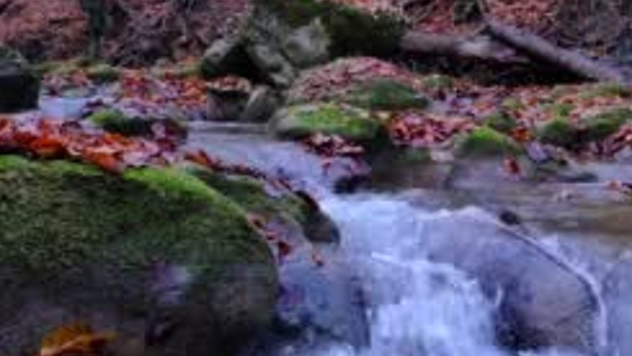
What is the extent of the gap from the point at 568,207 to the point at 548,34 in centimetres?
764

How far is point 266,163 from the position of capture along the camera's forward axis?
793cm

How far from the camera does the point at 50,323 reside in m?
3.66

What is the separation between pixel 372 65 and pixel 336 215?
20.3 feet

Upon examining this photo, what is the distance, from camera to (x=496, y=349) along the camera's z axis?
4.89m

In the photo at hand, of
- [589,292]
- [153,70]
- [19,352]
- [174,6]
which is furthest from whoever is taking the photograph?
[174,6]

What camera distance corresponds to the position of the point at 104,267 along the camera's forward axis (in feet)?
12.7

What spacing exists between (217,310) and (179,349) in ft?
0.88

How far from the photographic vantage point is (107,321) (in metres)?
3.81

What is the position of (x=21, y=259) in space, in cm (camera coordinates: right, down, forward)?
(-119, 33, 365)

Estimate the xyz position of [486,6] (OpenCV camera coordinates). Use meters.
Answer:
(2.82, -2.82, 15.16)

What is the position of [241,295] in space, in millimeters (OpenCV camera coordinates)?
(-356, 563, 4272)

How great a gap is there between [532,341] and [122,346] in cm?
228

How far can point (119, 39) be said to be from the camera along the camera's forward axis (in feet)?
61.4

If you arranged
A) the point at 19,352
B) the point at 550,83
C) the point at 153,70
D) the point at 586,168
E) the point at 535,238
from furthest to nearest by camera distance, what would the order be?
the point at 153,70, the point at 550,83, the point at 586,168, the point at 535,238, the point at 19,352

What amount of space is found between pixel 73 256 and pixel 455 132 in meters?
6.26

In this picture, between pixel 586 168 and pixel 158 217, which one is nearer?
pixel 158 217

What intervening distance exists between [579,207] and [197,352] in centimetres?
407

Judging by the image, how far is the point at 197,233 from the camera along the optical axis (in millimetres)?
4166

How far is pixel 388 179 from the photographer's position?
8.09m

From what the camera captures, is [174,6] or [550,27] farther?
[174,6]

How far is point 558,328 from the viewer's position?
4.86 m

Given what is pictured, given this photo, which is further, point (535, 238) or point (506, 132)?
point (506, 132)
